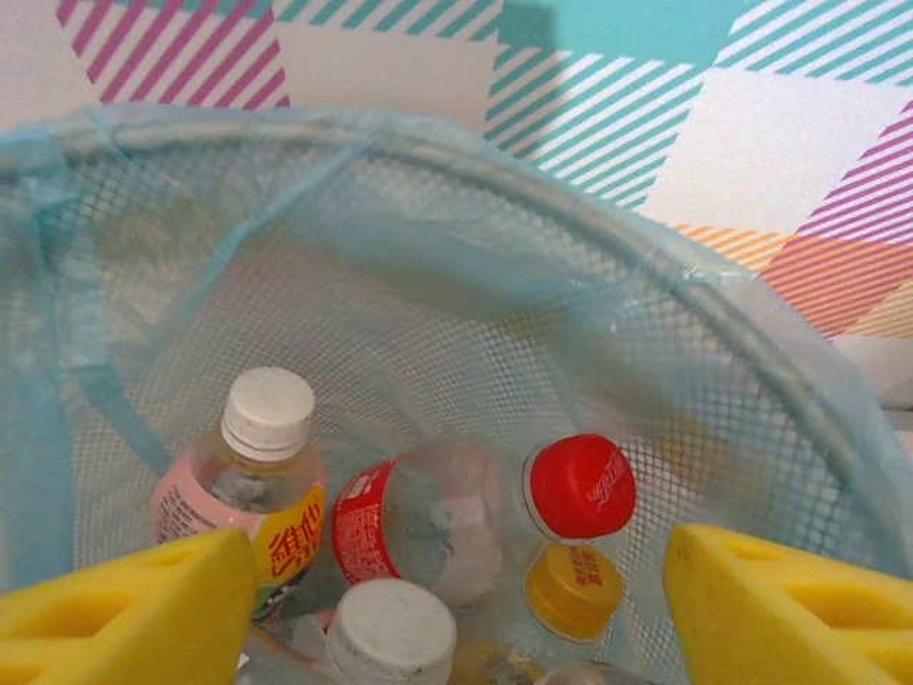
With respect to the gripper, is the white cap at (270, 408) located on the left or on the right? Tell me briefly.
For the white cap at (270, 408), it's left.
How much farther forward along the gripper's axis is the white cap at (270, 408) than the fingertips? Tell me briefly.
Still 3.8 inches.
You're trying to reach the plastic bottles at (414, 528). Move left or right? Tell me briefly.
My answer: left.
Along the line the hand is pointing, how far ahead of the fingertips does the plastic bottles at (414, 528) lie? Tell me briefly.
About 3.4 inches, forward only.
